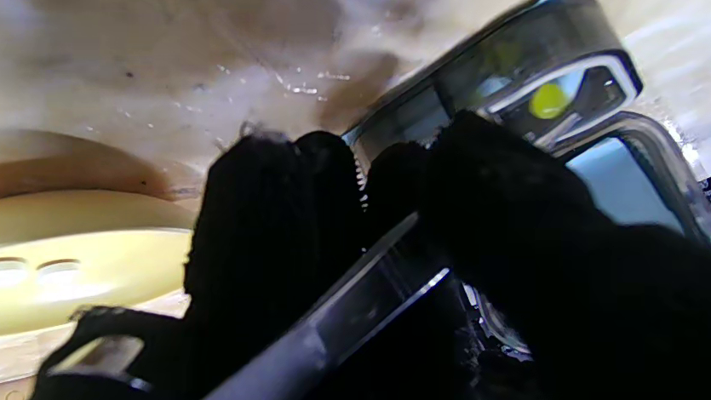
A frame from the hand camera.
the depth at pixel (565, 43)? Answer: 0.109 m
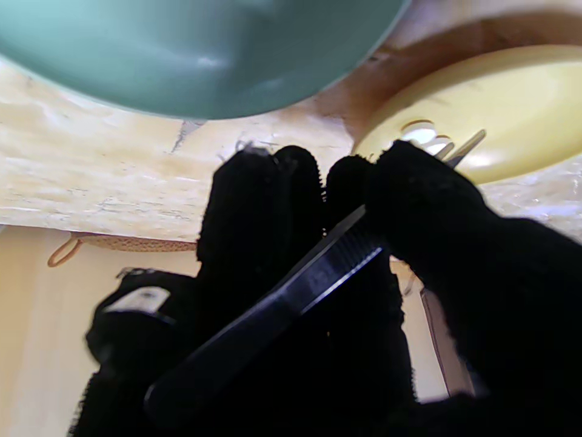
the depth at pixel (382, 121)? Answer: 0.117 m
